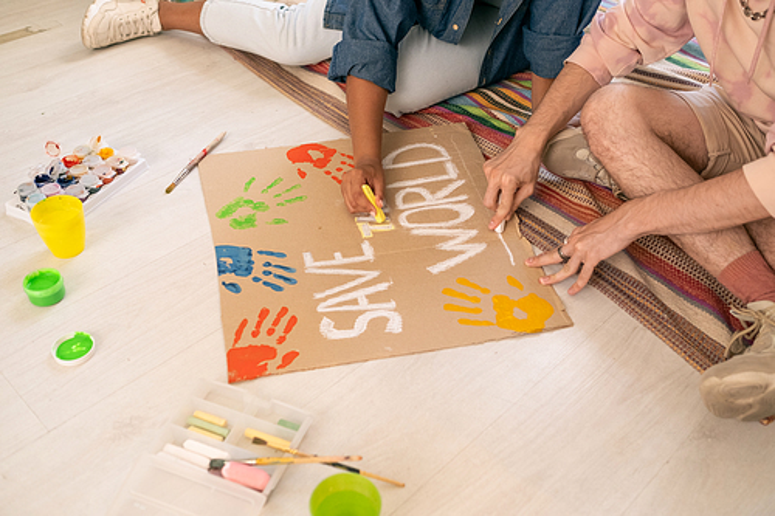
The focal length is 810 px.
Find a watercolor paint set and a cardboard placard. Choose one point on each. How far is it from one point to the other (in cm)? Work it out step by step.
Watercolor paint set: at (76, 177), depth ≈ 166.1 cm
Cardboard placard: at (361, 261), depth ≈ 151.0 cm
Offset in the image plane ≈ 61.7 cm
Depth offset = 166.1 − 151.0 = 15.1 cm
Distance = √(offset in the image plane² + depth offset²) = √(61.7² + 15.1²) = 63.5 cm
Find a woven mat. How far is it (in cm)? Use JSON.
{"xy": [566, 202], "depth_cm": 167.4}
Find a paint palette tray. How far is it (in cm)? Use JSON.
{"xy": [90, 200], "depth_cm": 162.0}
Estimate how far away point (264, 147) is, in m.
1.802
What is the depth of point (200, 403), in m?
1.260
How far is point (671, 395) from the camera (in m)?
1.337
